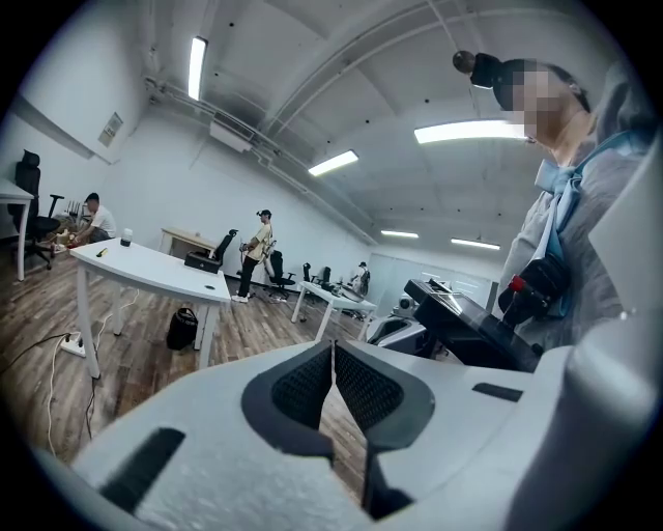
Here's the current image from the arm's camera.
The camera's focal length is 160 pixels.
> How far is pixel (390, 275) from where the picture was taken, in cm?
535.0 centimetres
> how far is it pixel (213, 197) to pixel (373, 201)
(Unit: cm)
435.8 centimetres
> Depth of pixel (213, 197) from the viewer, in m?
2.760 metres
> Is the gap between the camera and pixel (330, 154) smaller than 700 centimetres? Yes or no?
yes
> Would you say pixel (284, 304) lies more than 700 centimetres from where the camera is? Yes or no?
no
